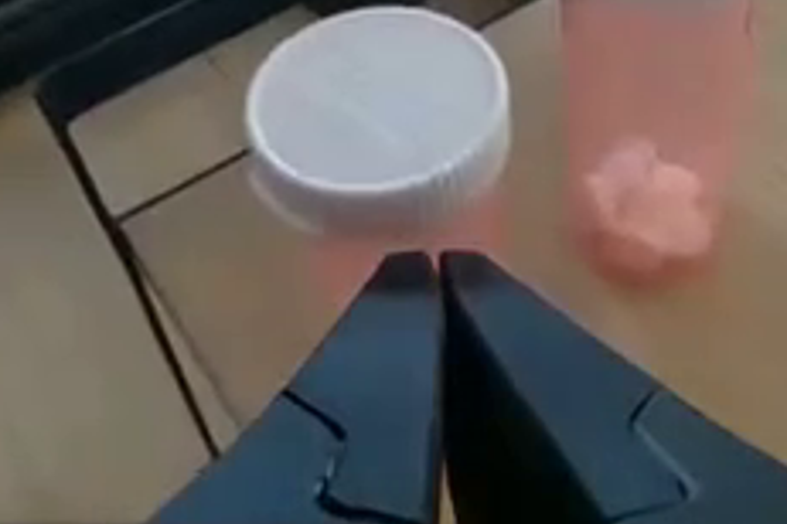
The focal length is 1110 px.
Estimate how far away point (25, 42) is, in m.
0.438
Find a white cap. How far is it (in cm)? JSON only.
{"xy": [379, 117], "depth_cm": 10.9}
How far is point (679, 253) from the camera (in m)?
0.158
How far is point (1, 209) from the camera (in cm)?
39.2
